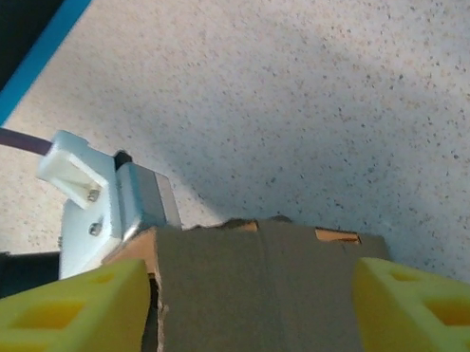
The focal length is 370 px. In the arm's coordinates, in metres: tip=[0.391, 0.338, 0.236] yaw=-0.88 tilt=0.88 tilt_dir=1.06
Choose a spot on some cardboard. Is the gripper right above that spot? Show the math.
Cardboard: at (235, 292)
Going straight down, the gripper lands at: (365, 274)
Offset right in the image ~ -0.027 m
Offset up in the image ~ -0.006 m
Image right, in the arm's axes = (cos(yaw), sin(yaw)) = (cos(-0.88), sin(-0.88)) = (0.637, -0.771)
Image up, in the arm's axes = (-sin(yaw), cos(yaw)) = (0.771, 0.637)
Move = offset right * image right + offset up * image up = -0.027 * (0.637, -0.771) + (-0.006) * (0.771, 0.637) = (-0.022, 0.017) m
Target = tip + move = (0.391, 0.338) + (-0.022, 0.017) = (0.369, 0.355) m
Distance to move = sqrt((-0.022)**2 + 0.017**2) = 0.028 m
Lined up (within 0.02 m)? 0.028 >= 0.02, so no
